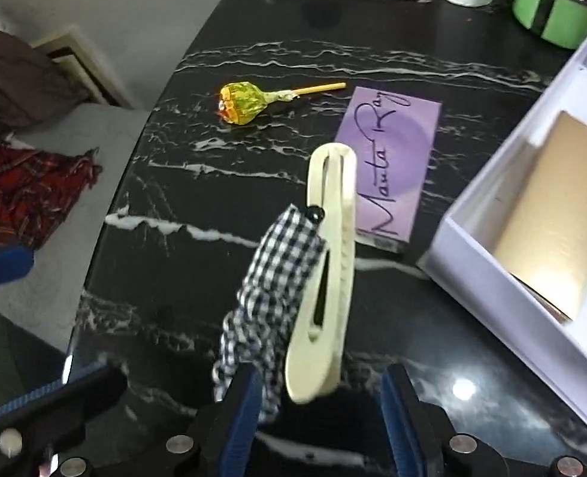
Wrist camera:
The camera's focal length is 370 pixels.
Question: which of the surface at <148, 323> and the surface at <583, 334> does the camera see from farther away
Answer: surface at <148, 323>

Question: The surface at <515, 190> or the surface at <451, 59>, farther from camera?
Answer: surface at <451, 59>

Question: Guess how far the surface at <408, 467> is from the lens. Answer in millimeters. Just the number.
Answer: 71

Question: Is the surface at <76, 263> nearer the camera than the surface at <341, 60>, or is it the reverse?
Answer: surface at <341, 60>

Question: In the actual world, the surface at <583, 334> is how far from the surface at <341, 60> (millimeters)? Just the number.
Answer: 223

